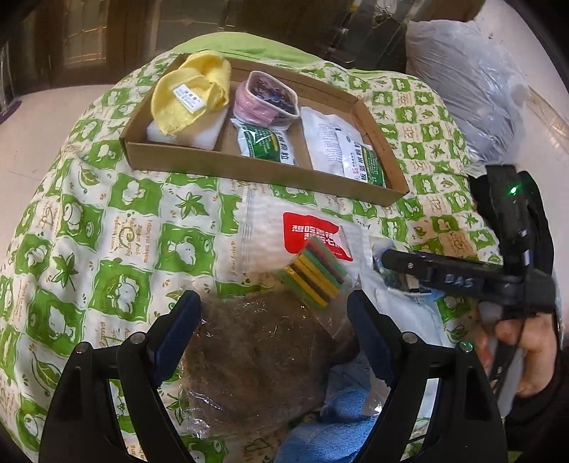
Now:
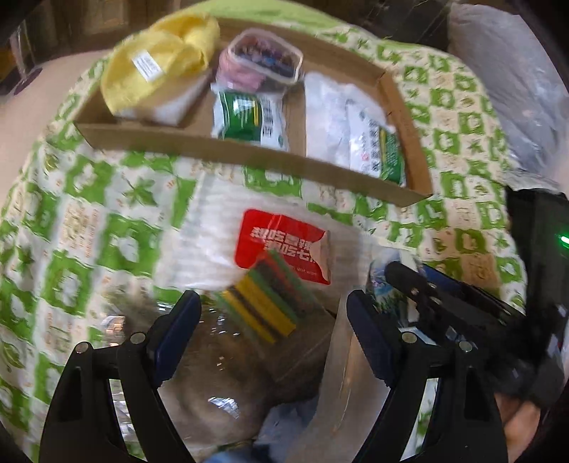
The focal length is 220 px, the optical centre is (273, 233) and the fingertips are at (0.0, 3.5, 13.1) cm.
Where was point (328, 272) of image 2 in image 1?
[349, 252]
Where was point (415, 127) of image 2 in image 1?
[387, 142]
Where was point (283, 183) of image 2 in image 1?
[301, 195]
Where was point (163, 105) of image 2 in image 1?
[199, 133]
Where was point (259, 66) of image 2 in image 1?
[270, 104]
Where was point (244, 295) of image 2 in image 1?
[302, 270]
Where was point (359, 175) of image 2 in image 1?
[355, 182]
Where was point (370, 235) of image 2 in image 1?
[367, 229]
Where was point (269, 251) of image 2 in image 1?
[310, 238]
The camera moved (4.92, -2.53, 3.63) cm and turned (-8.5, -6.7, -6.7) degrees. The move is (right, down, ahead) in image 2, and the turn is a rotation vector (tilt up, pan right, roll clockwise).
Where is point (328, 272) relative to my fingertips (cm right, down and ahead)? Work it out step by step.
Match in image 1: (349, 252)
Lens distortion: small
Corrected for the turn = (349, 252) rotated by (8.5, 6.7, 6.7) degrees = (378, 230)
Parallax in x = 378 - 328 = 50 px
Pixels from centre = 378 - 273 = 105 px
Depth = (focal length × move right - pixels from centre × move ahead) / parallax = (220 × 4.92 - 105 × 3.63) / 50 = (1082.4 - 381.15) / 50 = 701.25 / 50 = 14.0 cm
Right of the camera ≈ 3.6 cm
Down from the camera ≈ 2.6 cm
Offset = (right, down, depth) - fingertips = (3.6, 2.6, 14.0) - (0.0, 3.5, 13.1) = (3.6, -0.9, 0.9) cm
Would closing now pinch that exact spot? maybe
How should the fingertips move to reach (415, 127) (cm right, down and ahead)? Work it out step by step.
Match in image 1: (387, 142)
Lens distortion: too large to triangulate
Depth by eye ≈ 18.2 cm
Right of the camera ≈ 15.5 cm
Down from the camera ≈ -11.6 cm
Offset = (right, down, depth) - fingertips = (15.5, -11.6, 18.2) - (0.0, 3.5, 13.1) = (15.5, -15.1, 5.1) cm
Would closing now pinch that exact spot? no
